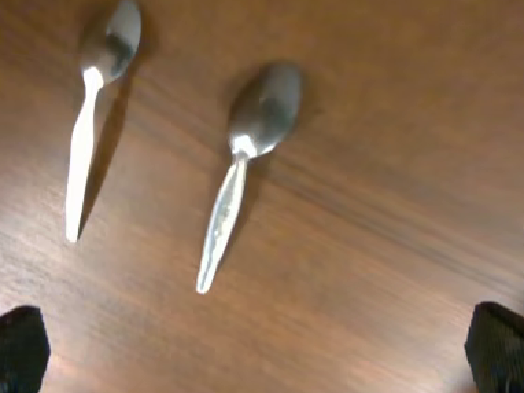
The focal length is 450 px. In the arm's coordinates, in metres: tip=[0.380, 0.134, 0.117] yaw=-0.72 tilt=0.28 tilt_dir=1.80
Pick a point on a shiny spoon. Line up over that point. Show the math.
Shiny spoon: pixel (266, 105)
Where the gripper would land: (319, 168)
Gap right in the picture ≈ -0.024 m
Gap up in the picture ≈ 0.031 m
Picture right, in the arm's axes = (cos(yaw), sin(yaw)) = (cos(-0.72), sin(-0.72)) = (0.752, -0.659)
Picture up, in the arm's axes = (-sin(yaw), cos(yaw)) = (0.659, 0.752)
Move = gap right · picture right + gap up · picture up = -0.024 · (0.752, -0.659) + 0.031 · (0.659, 0.752) = (0.002, 0.039) m
Target = tip + move = (0.380, 0.134) + (0.002, 0.039) = (0.382, 0.173) m
Distance to move = √(0.002² + 0.039²) = 0.039 m
Lined up before moving (within 0.02 m)? 0.039 ≥ 0.02, so no
